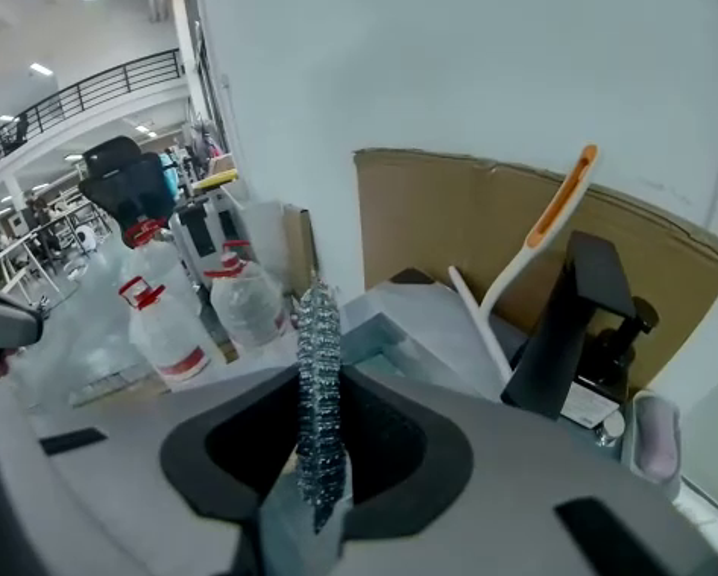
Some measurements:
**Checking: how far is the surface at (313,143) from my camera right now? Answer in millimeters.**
589 millimeters

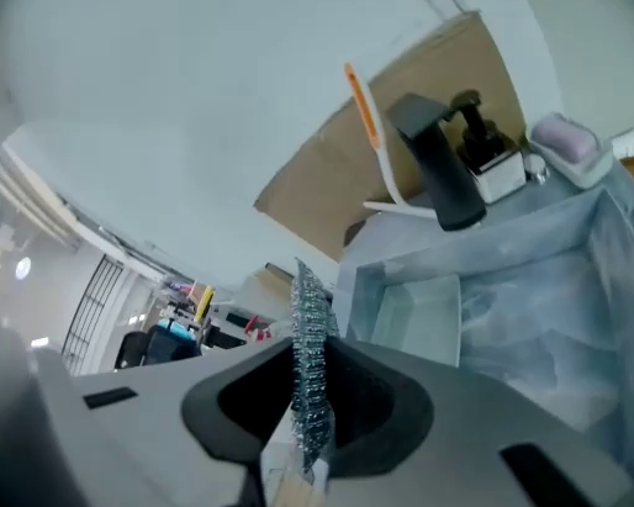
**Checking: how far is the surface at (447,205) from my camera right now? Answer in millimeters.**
141 millimeters

